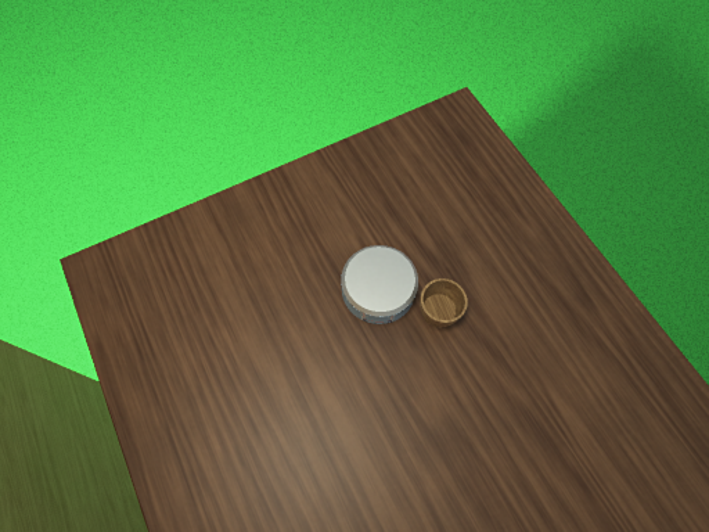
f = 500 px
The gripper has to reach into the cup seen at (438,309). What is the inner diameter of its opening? 0.045 m
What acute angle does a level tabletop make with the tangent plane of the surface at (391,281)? 0 degrees
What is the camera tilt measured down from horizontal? 66 degrees
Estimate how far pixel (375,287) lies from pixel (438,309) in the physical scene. 0.078 m
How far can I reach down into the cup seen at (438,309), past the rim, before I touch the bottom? 0.030 m
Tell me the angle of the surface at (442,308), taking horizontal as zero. 0 degrees
